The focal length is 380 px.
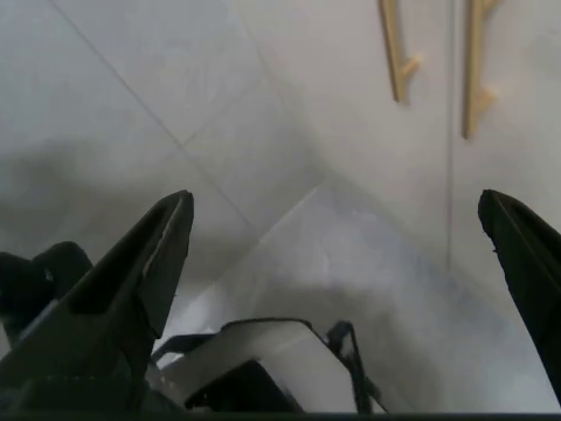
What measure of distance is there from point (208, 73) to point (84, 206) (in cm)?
32.2

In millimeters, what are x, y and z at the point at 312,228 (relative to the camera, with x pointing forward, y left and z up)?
(1001, -85, -47)

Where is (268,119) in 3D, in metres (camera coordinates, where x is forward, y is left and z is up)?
(0.820, 0.025, 0.191)

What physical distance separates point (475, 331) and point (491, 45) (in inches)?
25.46

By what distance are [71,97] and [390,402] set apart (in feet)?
2.554

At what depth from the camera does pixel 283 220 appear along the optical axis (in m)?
1.043

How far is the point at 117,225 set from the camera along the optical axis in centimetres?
77.2

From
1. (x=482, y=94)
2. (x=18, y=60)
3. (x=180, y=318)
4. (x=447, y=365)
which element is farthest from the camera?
(x=180, y=318)

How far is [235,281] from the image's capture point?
3.361 ft

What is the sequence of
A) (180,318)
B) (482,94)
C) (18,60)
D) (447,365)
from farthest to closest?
(180,318), (447,365), (18,60), (482,94)

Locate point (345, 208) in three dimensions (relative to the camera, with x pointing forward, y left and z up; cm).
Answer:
(98.6, -16.8, 0.4)

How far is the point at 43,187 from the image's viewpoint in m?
0.650

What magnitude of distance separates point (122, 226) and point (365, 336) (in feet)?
1.809

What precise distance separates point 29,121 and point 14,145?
4.4 cm

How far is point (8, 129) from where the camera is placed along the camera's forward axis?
57.3cm

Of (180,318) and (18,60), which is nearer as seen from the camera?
(18,60)

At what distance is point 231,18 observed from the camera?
25.46 inches

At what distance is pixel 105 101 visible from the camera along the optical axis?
62.0cm

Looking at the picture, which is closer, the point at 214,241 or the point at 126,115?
the point at 126,115

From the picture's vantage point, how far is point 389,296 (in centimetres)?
84.3

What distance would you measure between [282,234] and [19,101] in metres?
0.634

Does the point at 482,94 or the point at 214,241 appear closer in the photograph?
the point at 482,94

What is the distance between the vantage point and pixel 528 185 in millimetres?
340
